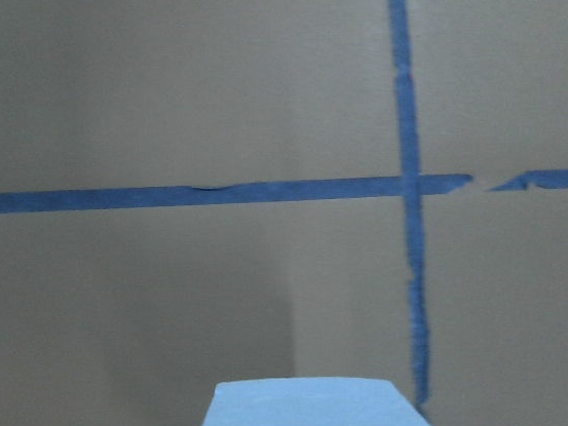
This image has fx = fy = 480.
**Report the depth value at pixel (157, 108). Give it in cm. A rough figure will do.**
It's roughly 25 centimeters from the lens.

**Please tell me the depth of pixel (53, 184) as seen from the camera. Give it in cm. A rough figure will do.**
Looks like 24 centimeters.

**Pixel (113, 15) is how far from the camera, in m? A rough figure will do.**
Looks like 0.25 meters.

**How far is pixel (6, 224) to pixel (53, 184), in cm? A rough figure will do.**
Approximately 3 centimeters.

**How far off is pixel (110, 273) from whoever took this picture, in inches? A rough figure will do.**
About 9 inches.

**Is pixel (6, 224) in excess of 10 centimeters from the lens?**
Yep

